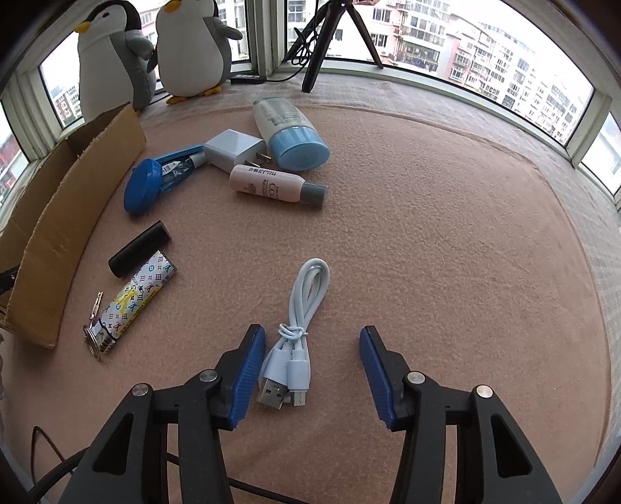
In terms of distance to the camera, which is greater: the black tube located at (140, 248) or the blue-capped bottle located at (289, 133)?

blue-capped bottle

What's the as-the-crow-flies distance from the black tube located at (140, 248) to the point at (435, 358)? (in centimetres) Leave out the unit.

20.0

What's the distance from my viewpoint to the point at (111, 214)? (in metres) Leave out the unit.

0.164

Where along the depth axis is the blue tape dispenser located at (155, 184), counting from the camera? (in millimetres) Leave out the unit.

150

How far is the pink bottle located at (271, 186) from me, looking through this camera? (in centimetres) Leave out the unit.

15.3

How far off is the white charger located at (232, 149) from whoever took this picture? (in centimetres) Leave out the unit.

16.4

